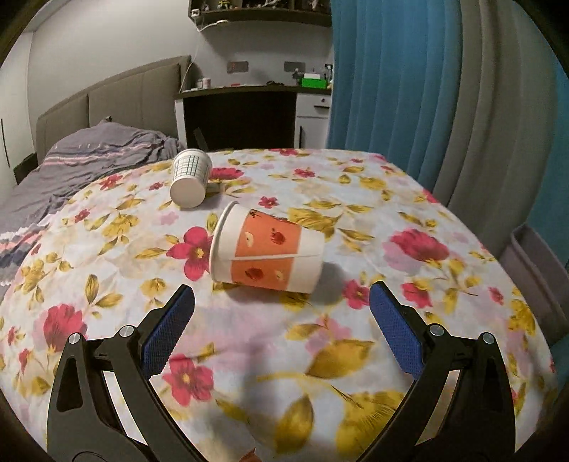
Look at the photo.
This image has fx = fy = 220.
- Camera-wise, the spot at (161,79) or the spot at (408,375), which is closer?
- The spot at (408,375)
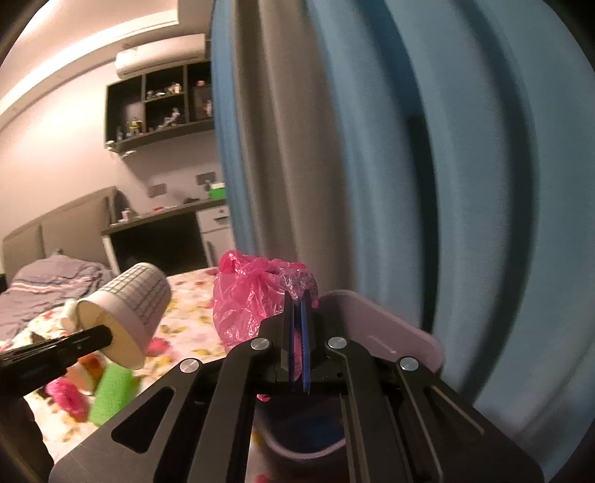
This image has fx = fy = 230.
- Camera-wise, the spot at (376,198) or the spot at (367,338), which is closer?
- The spot at (376,198)
